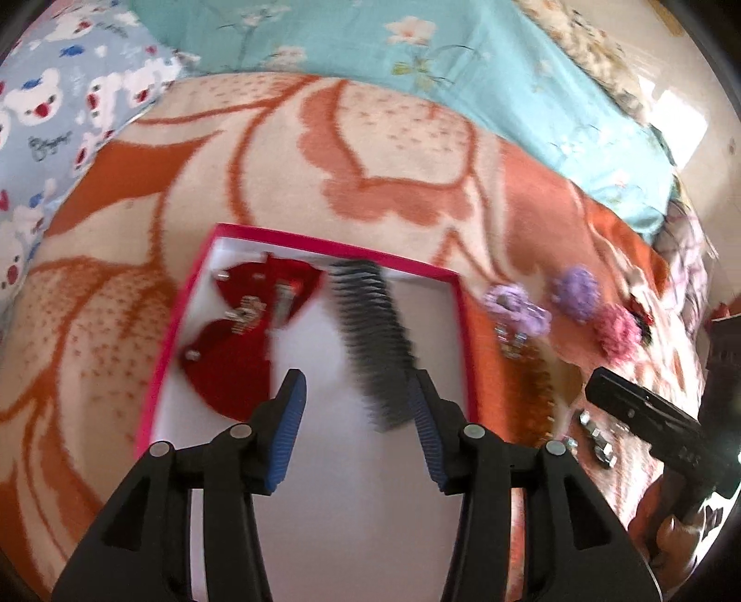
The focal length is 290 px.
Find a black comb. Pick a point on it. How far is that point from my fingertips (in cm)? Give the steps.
Where the fingertips would meet: at (355, 377), depth ~ 13.1 cm
Black comb: at (370, 342), depth ~ 21.0 cm
Ahead = object depth - fingertip depth = 21.0 - 13.1 = 7.9 cm
Right of the fingertips ~ 1.1 cm
Down from the fingertips ~ -0.5 cm
Distance = sqrt(ahead**2 + right**2 + down**2) = sqrt(7.9**2 + 1.1**2 + (-0.5)**2) = 8.0 cm
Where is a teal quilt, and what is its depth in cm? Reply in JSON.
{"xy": [417, 69], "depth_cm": 30.5}
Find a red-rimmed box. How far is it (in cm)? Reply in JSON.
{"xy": [320, 243], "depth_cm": 21.9}
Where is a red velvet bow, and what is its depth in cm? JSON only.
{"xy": [231, 356], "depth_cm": 16.2}
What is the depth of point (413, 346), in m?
0.220
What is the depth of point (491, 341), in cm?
25.9
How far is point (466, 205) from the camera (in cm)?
33.6
